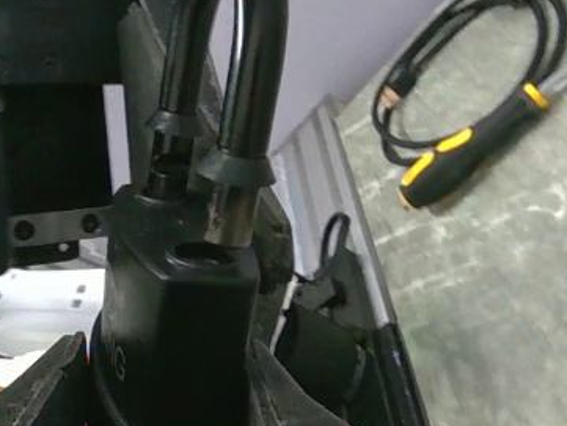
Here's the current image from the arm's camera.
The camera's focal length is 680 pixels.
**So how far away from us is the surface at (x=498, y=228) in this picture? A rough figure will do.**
Looks like 42 centimeters.

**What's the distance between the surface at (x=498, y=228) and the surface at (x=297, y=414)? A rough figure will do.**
Roughly 35 centimeters.

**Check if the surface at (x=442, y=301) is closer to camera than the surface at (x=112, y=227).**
No.

